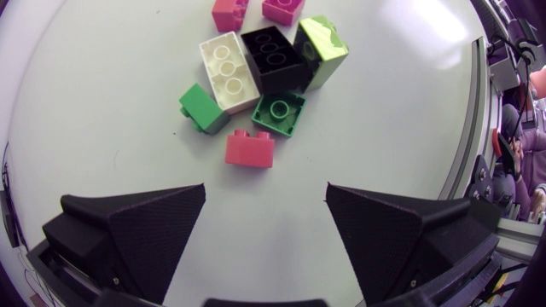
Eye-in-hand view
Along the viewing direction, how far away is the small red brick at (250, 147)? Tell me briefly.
About 12.7 cm from the camera.
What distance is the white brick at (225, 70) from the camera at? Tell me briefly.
It's about 14.1 cm away.
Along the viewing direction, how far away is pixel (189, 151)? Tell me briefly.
Roughly 15.8 cm from the viewpoint.
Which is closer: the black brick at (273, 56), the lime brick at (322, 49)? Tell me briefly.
The lime brick sits closer.
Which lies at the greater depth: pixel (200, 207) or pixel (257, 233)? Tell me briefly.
The farther one is pixel (257, 233).
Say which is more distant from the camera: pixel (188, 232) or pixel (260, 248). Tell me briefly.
The more distant is pixel (260, 248).
